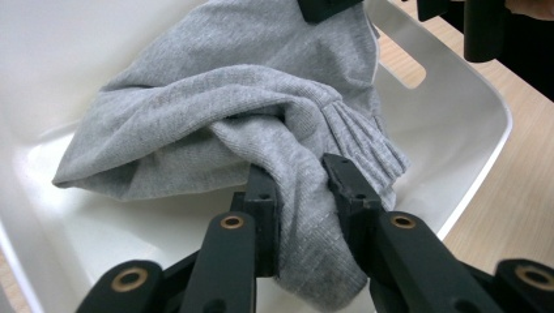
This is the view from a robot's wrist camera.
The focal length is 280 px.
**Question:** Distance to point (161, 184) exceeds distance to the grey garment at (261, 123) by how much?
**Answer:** 24 millimeters.

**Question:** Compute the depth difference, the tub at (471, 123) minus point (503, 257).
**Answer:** -40 millimeters.

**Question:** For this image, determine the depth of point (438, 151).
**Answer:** 228 millimeters.

